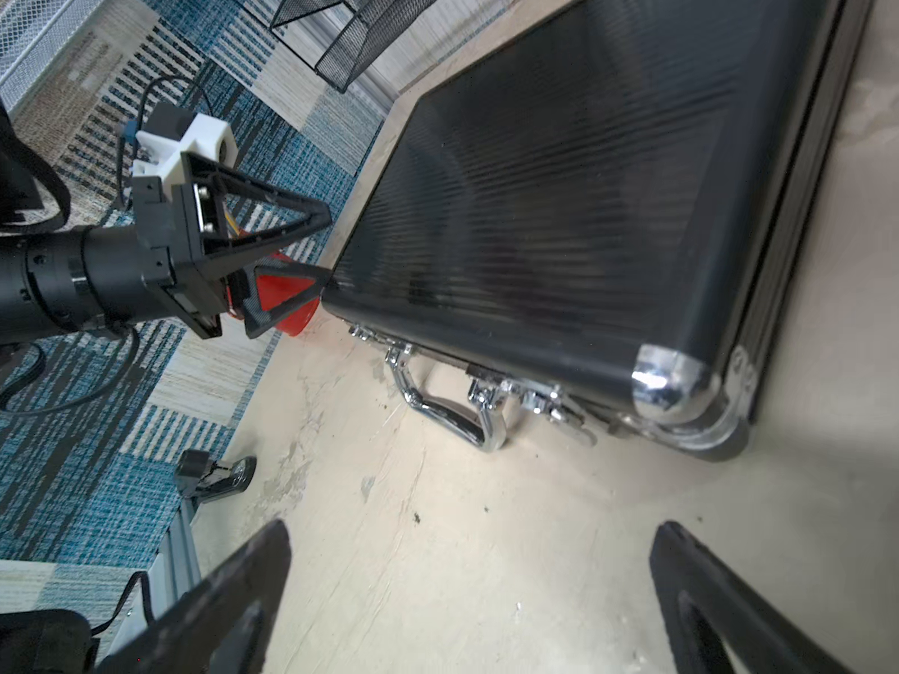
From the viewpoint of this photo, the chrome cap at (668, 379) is 0.096 m away.
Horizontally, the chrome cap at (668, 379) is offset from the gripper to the right.
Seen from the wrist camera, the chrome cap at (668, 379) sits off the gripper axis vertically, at 0.035 m up.
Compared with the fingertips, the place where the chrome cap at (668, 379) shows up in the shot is higher.
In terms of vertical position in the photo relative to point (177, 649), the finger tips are further up.
